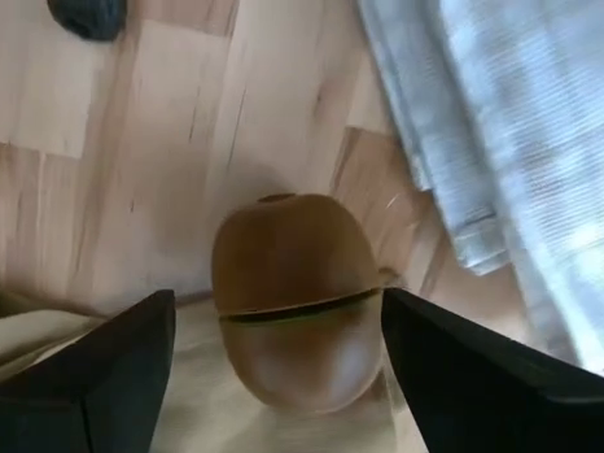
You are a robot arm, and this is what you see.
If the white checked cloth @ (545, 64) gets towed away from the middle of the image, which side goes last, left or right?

left

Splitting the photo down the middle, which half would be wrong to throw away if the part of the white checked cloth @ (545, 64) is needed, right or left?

right

